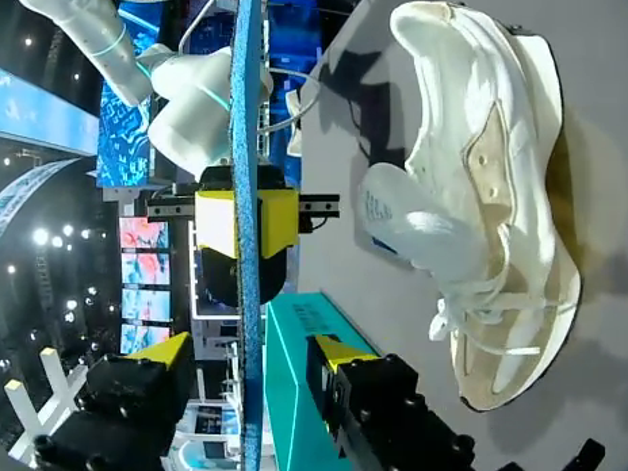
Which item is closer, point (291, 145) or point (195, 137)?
point (195, 137)

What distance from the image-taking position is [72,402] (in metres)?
3.22

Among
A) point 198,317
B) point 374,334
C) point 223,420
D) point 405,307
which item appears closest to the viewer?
point 405,307

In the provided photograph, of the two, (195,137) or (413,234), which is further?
(195,137)

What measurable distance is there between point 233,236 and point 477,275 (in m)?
0.12

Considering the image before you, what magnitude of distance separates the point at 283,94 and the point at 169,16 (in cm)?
145.4

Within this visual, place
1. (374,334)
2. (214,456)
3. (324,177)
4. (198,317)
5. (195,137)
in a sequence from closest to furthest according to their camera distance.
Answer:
(195,137), (374,334), (324,177), (214,456), (198,317)

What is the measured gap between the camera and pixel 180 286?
5787mm

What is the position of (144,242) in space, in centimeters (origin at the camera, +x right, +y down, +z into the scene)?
(-369.8, 17.2, 549.9)

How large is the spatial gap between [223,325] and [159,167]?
4.63 meters

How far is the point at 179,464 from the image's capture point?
3907 mm

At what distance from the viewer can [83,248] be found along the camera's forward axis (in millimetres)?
4572

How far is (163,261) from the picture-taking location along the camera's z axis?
5.63m

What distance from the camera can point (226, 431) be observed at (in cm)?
447.2

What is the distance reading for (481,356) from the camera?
15.6 centimetres

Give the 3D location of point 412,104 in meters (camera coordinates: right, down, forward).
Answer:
(0.133, -0.165, 0.328)

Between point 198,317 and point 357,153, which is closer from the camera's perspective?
point 357,153

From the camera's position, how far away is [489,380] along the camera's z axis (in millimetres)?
148

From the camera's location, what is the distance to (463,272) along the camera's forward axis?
12.7 centimetres

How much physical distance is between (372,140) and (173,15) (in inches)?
112.37

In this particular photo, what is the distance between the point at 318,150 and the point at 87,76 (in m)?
6.31

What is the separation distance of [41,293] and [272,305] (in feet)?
17.90

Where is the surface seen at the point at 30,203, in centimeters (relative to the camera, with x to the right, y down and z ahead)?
(-465.2, -54.1, 298.5)
